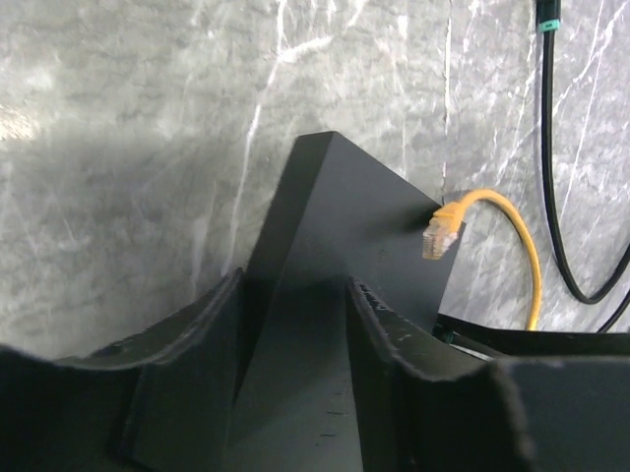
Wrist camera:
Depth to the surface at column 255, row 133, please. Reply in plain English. Somewhere near 15.2 cm.
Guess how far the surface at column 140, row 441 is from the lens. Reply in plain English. Estimated at 6.3 cm.
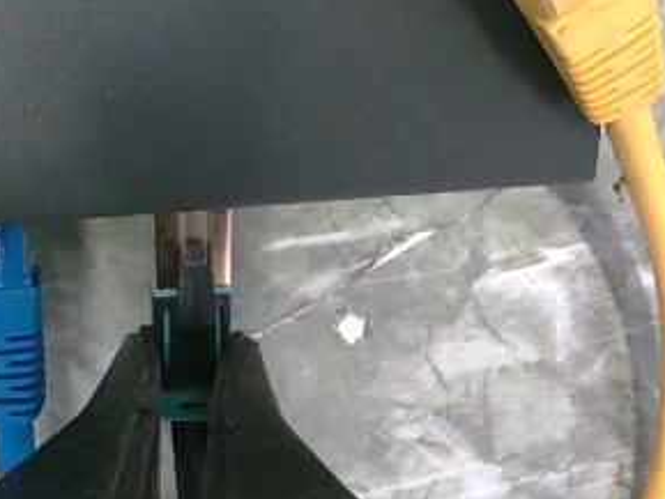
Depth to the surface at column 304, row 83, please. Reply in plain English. Somewhere near 11.9 cm.
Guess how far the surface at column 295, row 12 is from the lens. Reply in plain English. Estimated at 11.5 cm.
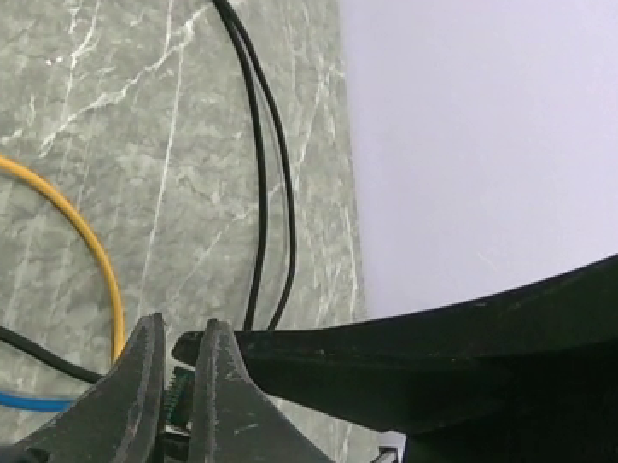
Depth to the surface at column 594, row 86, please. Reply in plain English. Somewhere near 80.3 cm.
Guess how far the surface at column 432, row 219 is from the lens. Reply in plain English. Estimated at 87.5 cm.
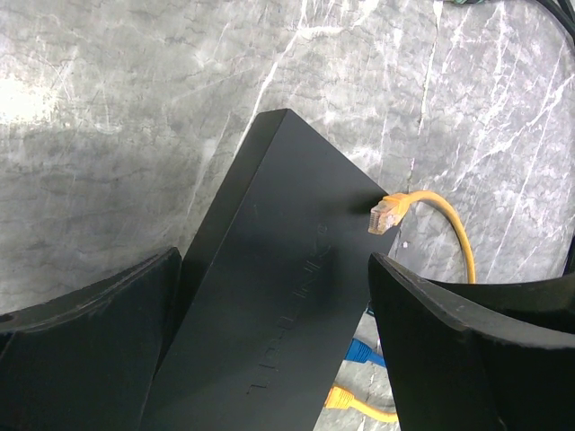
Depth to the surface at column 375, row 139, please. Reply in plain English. Somewhere near 21.6 cm.
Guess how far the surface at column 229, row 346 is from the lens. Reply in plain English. Estimated at 14.6 cm.
